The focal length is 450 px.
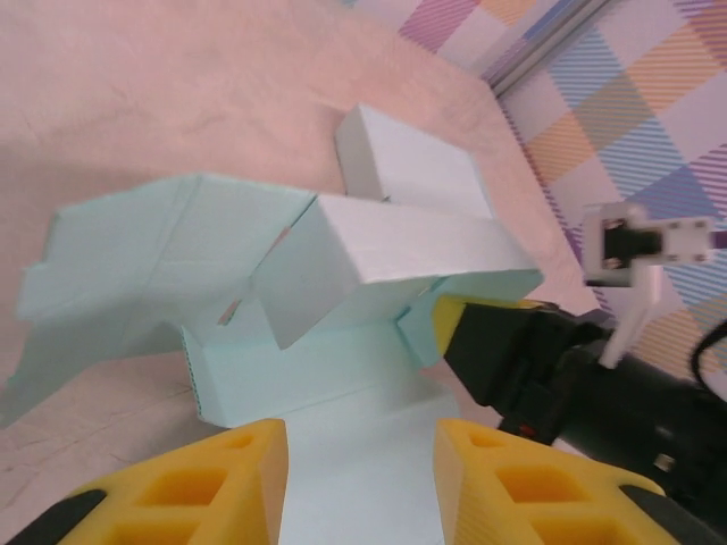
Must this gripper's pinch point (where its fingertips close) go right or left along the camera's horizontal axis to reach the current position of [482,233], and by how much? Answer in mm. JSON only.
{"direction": "right", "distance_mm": 62}

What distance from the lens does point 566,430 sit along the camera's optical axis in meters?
0.215

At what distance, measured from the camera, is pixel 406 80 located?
0.557 m

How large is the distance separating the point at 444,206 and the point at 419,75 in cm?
29.4

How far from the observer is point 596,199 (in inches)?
27.29

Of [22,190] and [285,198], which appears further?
[22,190]

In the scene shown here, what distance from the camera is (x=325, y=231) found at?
15.1 centimetres

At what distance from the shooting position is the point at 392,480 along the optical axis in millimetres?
256

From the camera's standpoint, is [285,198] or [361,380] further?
[361,380]

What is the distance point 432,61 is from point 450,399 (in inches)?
20.26

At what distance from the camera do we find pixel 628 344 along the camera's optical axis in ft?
0.687

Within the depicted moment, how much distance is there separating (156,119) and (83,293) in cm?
19.5

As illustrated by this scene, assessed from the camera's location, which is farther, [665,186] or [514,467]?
[665,186]

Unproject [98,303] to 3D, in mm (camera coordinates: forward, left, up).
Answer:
(144, 84, -10)

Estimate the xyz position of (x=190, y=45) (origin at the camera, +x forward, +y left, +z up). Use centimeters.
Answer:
(34.2, 12.9, 17.6)

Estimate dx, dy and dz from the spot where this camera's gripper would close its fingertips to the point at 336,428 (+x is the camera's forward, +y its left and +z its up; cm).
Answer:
(15.4, 1.2, -5.1)

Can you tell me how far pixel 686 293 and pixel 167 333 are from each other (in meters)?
0.670

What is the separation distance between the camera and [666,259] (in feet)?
0.625

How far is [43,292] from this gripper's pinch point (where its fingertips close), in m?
0.096

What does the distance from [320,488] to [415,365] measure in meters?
0.111

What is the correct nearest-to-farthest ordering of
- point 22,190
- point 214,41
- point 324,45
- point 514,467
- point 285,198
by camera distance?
point 514,467 < point 285,198 < point 22,190 < point 214,41 < point 324,45

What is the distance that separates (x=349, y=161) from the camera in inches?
14.93

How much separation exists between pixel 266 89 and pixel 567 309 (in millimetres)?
423

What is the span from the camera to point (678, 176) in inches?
24.19

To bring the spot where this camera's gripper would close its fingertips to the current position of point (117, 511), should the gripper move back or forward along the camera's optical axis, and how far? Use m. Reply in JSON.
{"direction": "back", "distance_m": 0.034}

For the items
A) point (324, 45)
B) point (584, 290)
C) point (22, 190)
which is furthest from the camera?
point (584, 290)

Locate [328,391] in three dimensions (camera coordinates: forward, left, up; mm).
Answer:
(254, 16, -67)
